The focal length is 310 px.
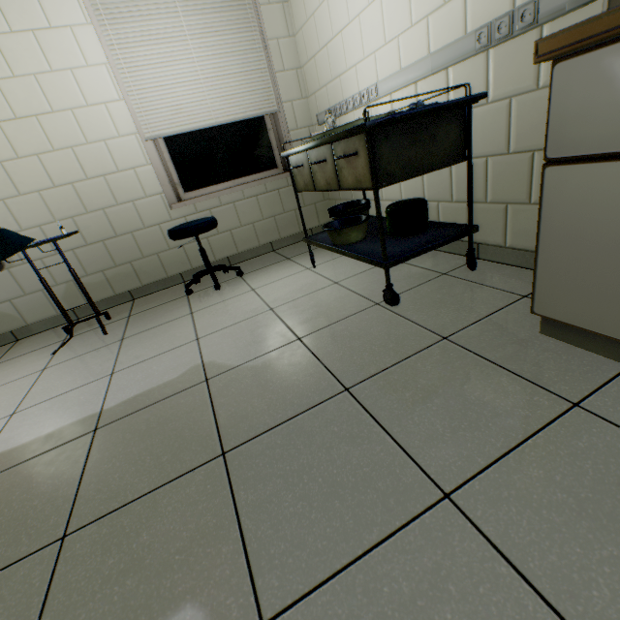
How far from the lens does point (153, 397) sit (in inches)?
58.2

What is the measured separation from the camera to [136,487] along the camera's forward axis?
103 centimetres

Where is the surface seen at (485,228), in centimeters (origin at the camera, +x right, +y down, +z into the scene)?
(107, -50, 188)

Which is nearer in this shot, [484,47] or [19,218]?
[484,47]

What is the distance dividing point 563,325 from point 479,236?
97cm

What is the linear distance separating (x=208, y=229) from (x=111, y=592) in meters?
2.29

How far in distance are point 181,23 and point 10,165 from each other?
70.0 inches

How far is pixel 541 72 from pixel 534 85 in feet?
0.17

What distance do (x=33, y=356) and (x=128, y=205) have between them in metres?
1.45

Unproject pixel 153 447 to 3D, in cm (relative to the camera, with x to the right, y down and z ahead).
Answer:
(-60, 52, 118)

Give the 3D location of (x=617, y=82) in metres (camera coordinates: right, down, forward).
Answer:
(0.74, -0.55, 0.75)

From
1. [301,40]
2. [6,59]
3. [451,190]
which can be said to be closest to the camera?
[451,190]

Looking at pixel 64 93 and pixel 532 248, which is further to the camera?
pixel 64 93

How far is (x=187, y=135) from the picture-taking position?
9.63 ft

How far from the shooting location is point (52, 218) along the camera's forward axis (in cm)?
263

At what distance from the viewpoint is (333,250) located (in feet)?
6.73

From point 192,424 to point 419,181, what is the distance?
2.10 m

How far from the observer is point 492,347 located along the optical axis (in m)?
1.23

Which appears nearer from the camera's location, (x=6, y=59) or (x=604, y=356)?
(x=604, y=356)

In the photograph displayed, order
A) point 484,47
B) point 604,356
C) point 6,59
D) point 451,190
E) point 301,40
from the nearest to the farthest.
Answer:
1. point 604,356
2. point 484,47
3. point 451,190
4. point 6,59
5. point 301,40

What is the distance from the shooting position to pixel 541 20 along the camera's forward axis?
4.10ft

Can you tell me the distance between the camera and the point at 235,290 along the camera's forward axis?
260cm

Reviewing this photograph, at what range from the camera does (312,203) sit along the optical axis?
351 centimetres
